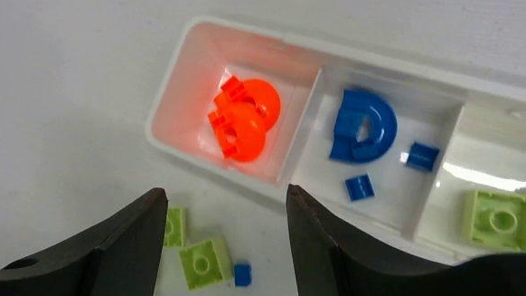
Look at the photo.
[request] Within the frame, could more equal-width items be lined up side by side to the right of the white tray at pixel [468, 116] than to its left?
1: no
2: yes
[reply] 1: no
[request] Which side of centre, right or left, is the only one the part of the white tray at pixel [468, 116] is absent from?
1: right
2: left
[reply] 2: left
